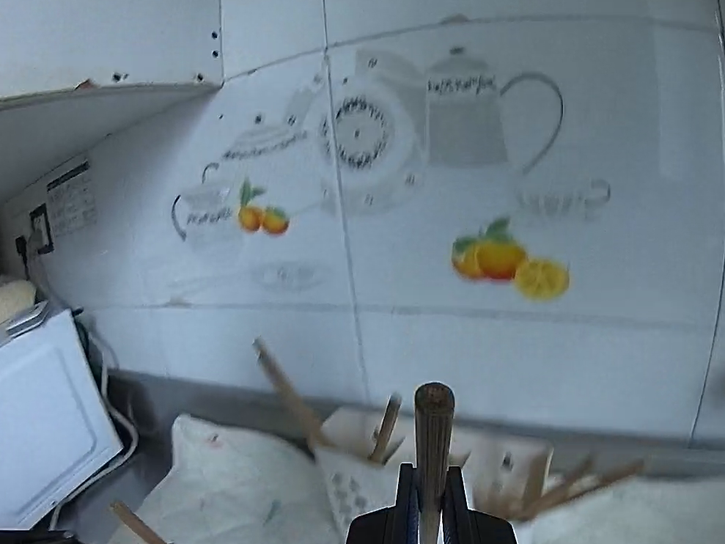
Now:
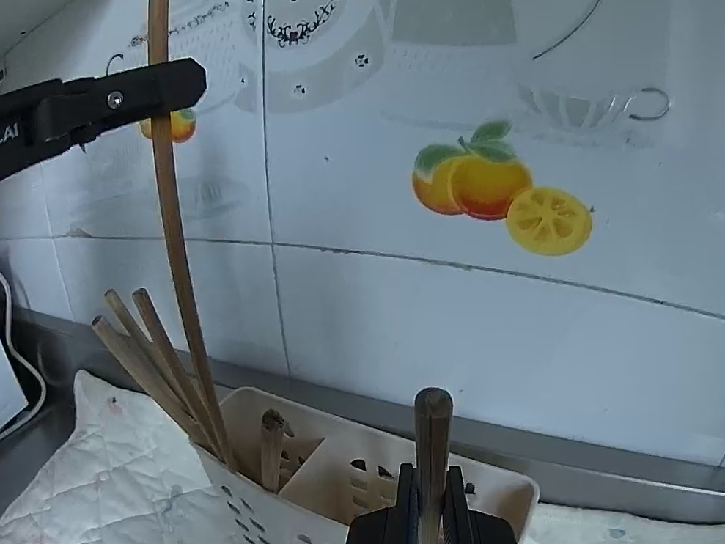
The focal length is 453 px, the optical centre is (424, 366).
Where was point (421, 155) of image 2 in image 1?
[455, 243]
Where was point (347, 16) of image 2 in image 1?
[397, 148]
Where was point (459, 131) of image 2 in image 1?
[478, 225]
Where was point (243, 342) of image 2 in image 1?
[330, 382]
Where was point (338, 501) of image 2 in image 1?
hidden
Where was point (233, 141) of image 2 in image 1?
[320, 236]
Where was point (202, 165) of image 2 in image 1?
[296, 252]
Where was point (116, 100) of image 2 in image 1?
moved
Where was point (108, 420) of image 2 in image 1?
[208, 454]
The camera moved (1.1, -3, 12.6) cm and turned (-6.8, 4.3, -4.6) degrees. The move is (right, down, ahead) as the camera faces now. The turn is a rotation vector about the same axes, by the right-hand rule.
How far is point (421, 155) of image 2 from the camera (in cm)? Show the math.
In image 1: (455, 243)
Lens distortion: too large to triangulate
Depth ≈ 22.6 cm
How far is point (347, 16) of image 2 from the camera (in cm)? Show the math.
In image 1: (397, 148)
Lens distortion: too large to triangulate
Depth ≈ 19.1 cm
